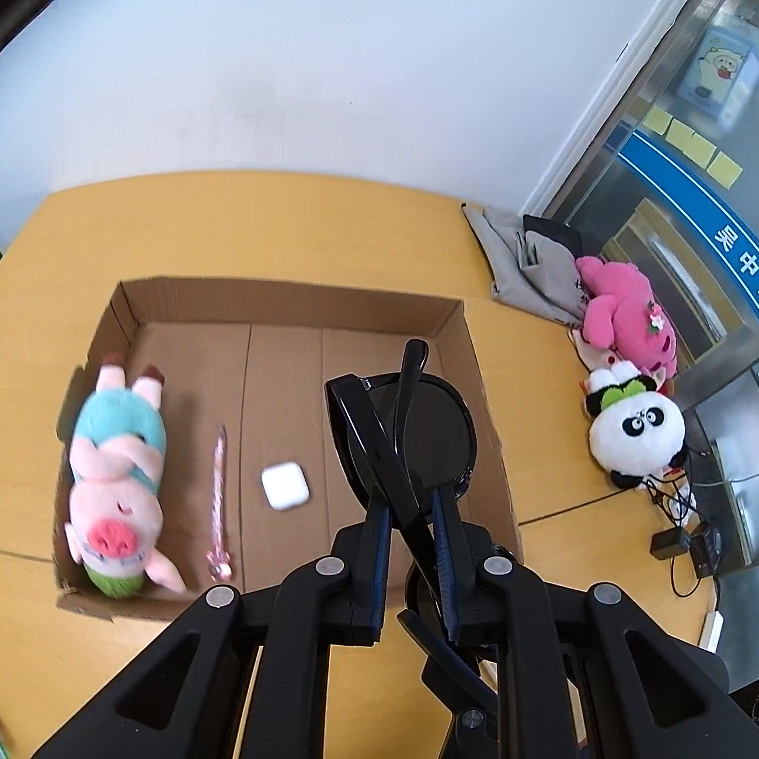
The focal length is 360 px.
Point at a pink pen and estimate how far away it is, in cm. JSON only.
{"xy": [218, 502], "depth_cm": 31.4}
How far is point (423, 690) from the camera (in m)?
0.294
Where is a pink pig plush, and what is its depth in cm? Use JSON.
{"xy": [116, 467], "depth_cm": 20.9}
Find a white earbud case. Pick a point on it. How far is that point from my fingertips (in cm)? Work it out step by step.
Where the fingertips would meet: at (409, 497), depth ~ 13.1 cm
White earbud case: at (285, 485), depth ~ 33.8 cm
Ahead = object depth - fingertip depth = 33.8 - 13.1 = 20.7 cm
Right of the fingertips ~ -12.2 cm
Down from the fingertips ~ 4.7 cm
Total distance = sqrt(ahead**2 + right**2 + down**2) = sqrt(20.7**2 + (-12.2)**2 + 4.7**2) = 24.5 cm
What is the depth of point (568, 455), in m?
0.523
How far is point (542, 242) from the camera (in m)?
0.723
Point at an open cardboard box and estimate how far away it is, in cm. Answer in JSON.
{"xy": [297, 304], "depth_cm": 41.4}
